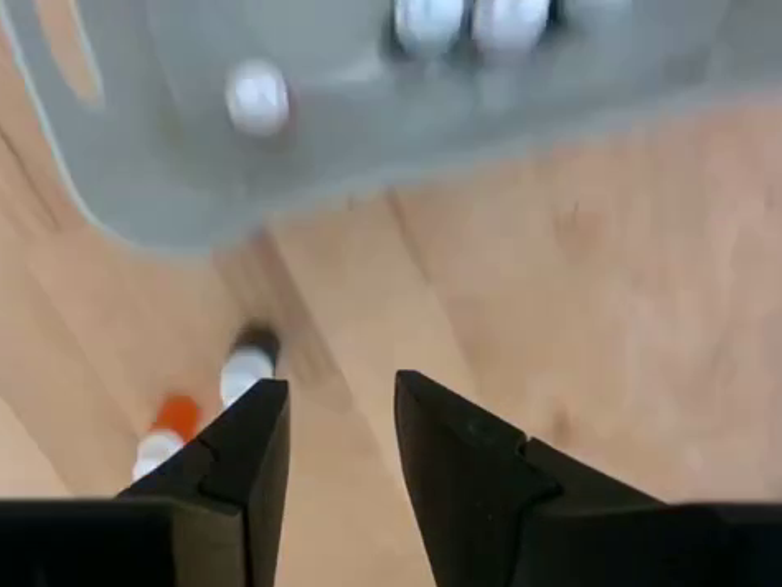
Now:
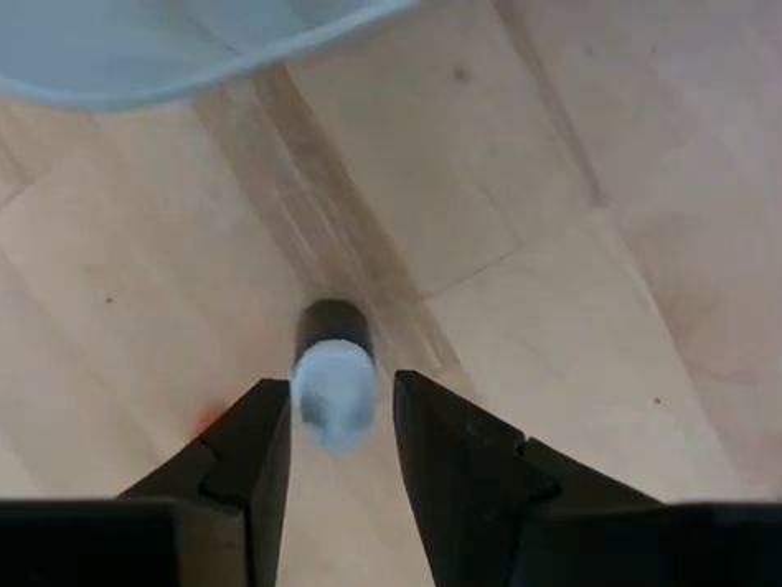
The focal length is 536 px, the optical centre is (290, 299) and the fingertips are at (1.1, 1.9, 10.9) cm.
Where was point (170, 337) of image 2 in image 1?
[146, 344]
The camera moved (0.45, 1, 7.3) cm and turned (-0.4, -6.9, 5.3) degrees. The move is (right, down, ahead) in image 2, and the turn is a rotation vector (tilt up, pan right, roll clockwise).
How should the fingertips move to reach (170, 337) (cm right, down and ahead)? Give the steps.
Same point in image 1: (146, 344)
Lens distortion: small
With the camera's turn undone = (146, 344) rotated by (0.4, 6.9, -5.3) degrees = (218, 349)
Shift in x = 218 - 170 = 48 px
Pixels from centre = 218 - 290 = -72 px
Depth = (focal length · move right - pixels from centre · move ahead) / shift = (536 · 0.45 - (-72) · 7.3) / 48 = (241.2 - (-525.6)) / 48 = 766.8 / 48 = 16.0 cm
Right of the camera = (x - centre x) · depth / focal length = (170 - 290) · 16.0 / 536 = -3.6 cm
Down from the camera = (y - centre y) · depth / focal length = (337 - 299) · 16.0 / 536 = 1.1 cm
Offset = (right, down, depth) - fingertips = (-3.6, 1.1, 16.0) - (1.1, 1.9, 10.9) = (-4.7, -0.8, 5.1) cm
Between the fingers? no
